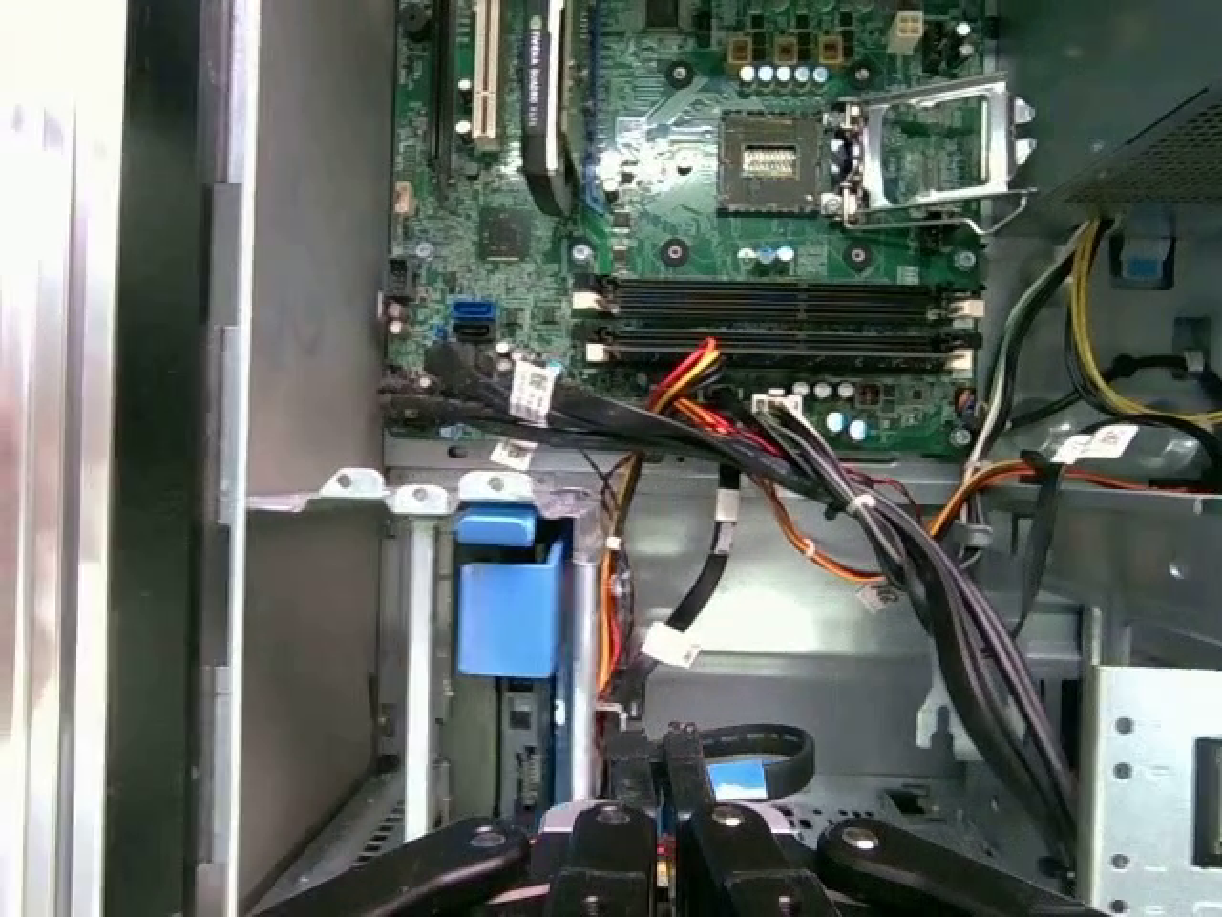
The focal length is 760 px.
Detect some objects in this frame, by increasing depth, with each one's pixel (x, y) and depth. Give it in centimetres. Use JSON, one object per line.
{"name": "blue plastic latch", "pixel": [501, 526], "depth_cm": 17.2}
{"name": "blue plastic latch", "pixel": [508, 614], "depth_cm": 17.6}
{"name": "black cable bundle", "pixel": [995, 698], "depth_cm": 20.5}
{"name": "orange wire", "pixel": [695, 363], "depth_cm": 24.9}
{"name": "orange wire", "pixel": [1001, 472], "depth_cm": 28.1}
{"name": "black RAM slot", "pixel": [625, 346], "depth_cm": 28.4}
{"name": "yellow wire", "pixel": [1081, 262], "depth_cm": 28.8}
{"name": "metal CPU socket bracket", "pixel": [858, 127], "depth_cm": 30.4}
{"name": "black RAM slot", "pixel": [652, 300], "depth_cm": 30.6}
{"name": "green motherboard", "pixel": [697, 138], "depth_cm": 31.2}
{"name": "blue plastic latch", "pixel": [1137, 260], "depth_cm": 31.2}

